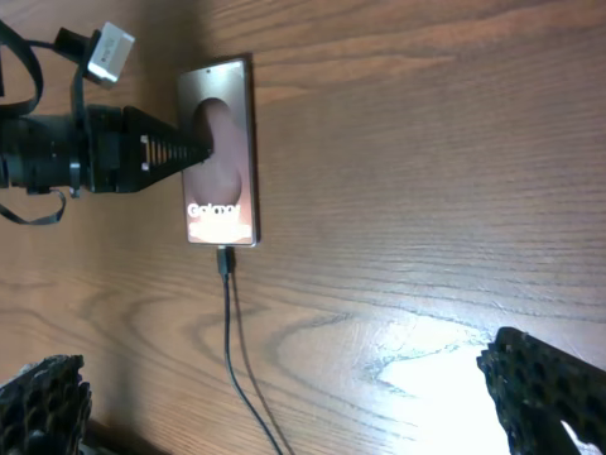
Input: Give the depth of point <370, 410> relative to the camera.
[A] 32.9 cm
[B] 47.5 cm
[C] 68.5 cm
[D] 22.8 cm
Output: [A] 32.9 cm
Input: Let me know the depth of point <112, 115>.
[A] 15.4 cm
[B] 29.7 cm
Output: [B] 29.7 cm
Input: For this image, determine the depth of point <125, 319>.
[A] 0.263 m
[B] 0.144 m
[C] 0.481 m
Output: [C] 0.481 m
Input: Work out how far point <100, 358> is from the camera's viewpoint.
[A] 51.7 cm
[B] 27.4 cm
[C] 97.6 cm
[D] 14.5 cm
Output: [A] 51.7 cm
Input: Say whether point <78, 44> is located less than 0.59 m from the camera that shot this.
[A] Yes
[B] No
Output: [A] Yes
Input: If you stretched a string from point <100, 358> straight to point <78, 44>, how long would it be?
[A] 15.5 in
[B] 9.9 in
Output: [A] 15.5 in
